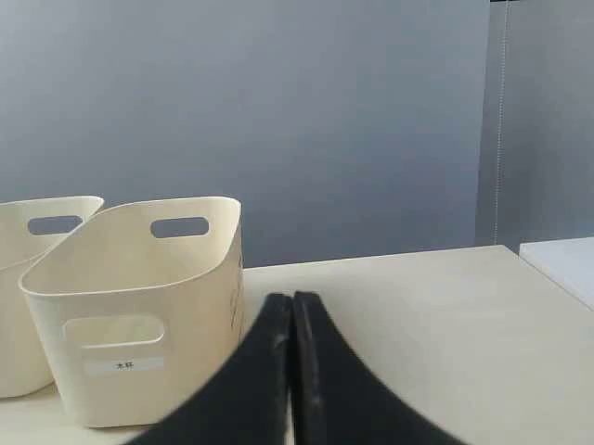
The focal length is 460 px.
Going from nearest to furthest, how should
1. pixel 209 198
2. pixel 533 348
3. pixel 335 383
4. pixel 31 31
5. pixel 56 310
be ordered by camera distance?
pixel 335 383 < pixel 56 310 < pixel 533 348 < pixel 209 198 < pixel 31 31

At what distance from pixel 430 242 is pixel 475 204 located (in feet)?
0.446

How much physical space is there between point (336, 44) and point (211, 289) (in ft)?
2.254

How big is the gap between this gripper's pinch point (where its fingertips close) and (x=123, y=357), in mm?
313

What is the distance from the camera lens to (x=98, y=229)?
0.536 metres

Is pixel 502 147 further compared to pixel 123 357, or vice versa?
pixel 502 147

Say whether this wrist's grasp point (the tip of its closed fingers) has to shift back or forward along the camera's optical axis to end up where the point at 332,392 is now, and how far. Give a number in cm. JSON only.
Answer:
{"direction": "back", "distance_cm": 4.7}

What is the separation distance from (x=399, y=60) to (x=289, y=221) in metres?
0.417

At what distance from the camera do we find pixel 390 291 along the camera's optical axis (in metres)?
0.609

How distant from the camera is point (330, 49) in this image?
931 mm

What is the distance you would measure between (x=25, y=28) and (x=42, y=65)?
0.070 metres

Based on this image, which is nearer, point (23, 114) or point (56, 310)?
point (56, 310)

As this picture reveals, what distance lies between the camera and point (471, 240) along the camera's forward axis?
1100 millimetres

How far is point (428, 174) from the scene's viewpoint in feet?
3.400

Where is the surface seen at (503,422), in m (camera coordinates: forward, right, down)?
(0.387, 0.174, 0.184)

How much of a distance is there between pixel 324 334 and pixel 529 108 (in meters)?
0.958

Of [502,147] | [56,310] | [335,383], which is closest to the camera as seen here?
[335,383]

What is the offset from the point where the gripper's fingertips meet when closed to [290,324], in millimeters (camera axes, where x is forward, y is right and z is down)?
(-23, -1, -6)

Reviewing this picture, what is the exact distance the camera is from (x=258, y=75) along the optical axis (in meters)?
0.934

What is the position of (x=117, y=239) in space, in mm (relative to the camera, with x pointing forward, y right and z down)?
(563, -218, 45)

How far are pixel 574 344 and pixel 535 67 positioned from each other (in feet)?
1.960

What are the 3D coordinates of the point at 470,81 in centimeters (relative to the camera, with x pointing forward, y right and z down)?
(97.6, 37.0, -26.0)

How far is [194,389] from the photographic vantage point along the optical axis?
1.322 feet

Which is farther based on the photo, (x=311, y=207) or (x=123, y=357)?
(x=311, y=207)

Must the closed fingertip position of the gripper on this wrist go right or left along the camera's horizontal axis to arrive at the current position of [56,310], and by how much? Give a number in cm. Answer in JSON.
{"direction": "left", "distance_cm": 18.8}

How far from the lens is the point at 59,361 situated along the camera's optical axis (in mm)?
386

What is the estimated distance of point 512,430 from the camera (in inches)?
14.85
